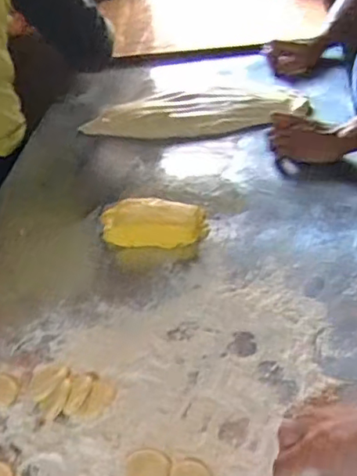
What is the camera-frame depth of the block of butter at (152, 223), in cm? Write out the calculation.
Opposite edges: (100, 220), (206, 225)
Physical size across the line of sight ≈ 16.3 cm
Size in the image = √((206 - 100)² + (225 - 220)²) = 106 px
Focal length ≈ 560 px
Distance from the camera = focal length · physical size / size in the image = 560 · 16.3 / 106 = 86.1 cm
